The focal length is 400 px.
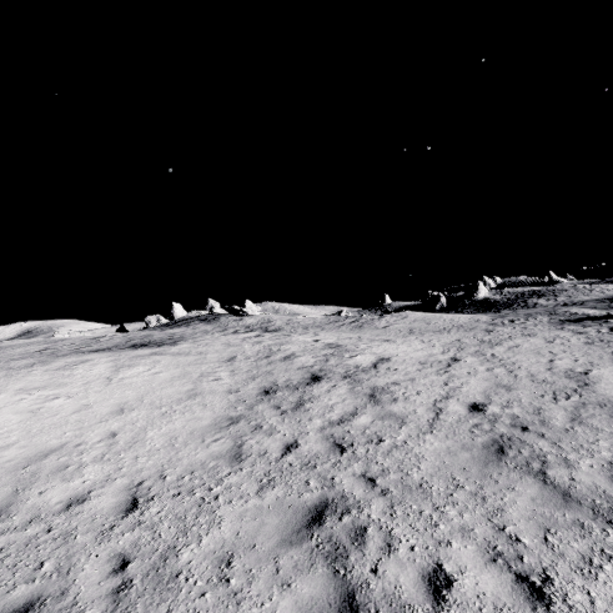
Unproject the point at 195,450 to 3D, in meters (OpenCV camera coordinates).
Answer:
(-2.40, 3.11, 8.39)

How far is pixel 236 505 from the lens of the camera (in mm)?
6490

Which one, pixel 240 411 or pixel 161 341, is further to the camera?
pixel 161 341

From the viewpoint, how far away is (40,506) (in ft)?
21.3

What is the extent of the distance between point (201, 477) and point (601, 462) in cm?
729

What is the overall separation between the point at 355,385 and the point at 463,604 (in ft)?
27.7

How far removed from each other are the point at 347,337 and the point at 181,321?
91.5 feet

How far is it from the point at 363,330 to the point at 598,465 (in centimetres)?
2268

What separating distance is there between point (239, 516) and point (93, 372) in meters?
9.23

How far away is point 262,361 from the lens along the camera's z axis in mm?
16300

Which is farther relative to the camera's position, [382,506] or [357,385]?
[357,385]

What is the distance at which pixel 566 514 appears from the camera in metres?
6.04

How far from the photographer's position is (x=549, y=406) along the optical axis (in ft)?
33.5

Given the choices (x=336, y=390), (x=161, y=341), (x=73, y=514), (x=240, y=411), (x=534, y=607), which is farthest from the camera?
(x=161, y=341)

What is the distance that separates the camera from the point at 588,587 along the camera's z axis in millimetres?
4747

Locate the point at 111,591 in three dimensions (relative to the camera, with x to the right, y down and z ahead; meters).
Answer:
(-2.44, 3.58, 4.79)

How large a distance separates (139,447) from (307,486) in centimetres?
395

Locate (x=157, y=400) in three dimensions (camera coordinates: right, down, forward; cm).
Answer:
(-426, 271, 1111)

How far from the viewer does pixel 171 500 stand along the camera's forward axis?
262 inches

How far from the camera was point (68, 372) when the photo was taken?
502 inches

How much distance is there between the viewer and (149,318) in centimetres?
6556

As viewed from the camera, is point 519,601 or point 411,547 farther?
point 411,547

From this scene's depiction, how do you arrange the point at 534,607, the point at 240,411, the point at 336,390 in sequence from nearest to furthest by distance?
the point at 534,607, the point at 240,411, the point at 336,390
